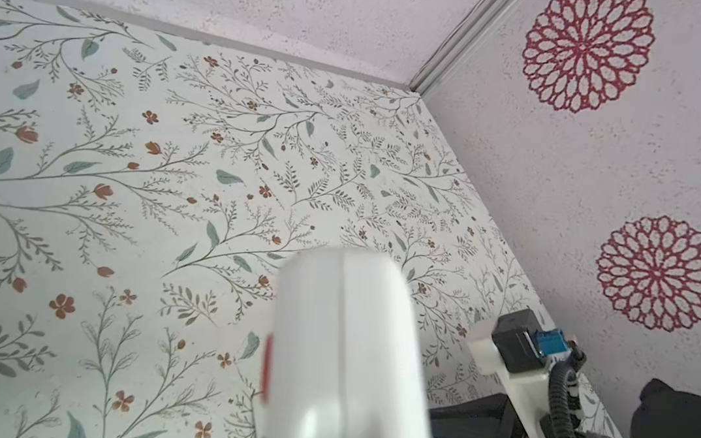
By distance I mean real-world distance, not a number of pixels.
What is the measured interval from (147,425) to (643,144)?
781 millimetres

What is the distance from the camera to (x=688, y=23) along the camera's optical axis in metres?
0.666

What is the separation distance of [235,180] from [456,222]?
15.77 inches

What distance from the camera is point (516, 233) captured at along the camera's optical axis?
86.2 centimetres

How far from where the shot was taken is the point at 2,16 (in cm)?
41.4

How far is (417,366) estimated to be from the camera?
3.17 inches

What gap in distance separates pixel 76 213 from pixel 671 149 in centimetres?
80.8

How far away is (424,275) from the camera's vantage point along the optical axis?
2.009 feet

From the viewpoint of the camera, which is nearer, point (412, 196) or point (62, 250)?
point (62, 250)

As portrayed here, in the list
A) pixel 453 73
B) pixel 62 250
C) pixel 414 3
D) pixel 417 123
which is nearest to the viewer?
pixel 62 250

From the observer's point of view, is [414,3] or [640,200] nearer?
[640,200]

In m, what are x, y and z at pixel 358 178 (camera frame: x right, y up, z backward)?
(0.008, 0.056, -0.635)

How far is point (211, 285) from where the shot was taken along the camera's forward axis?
15.95 inches

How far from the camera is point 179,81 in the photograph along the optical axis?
51.6cm

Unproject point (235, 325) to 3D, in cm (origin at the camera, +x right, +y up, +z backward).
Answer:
(-10.5, -9.0, -40.0)

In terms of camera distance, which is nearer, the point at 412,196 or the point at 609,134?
the point at 412,196

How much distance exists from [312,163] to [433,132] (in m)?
0.374

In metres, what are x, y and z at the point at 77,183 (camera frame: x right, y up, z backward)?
(-0.237, 0.029, -0.376)

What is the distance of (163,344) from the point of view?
0.353m

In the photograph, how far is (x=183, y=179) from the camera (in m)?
0.448

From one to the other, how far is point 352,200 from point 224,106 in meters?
0.201

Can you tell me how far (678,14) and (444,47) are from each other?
15.66 inches

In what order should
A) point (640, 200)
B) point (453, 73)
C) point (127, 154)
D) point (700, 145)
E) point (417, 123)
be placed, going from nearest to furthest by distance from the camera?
point (127, 154) < point (700, 145) < point (640, 200) < point (417, 123) < point (453, 73)
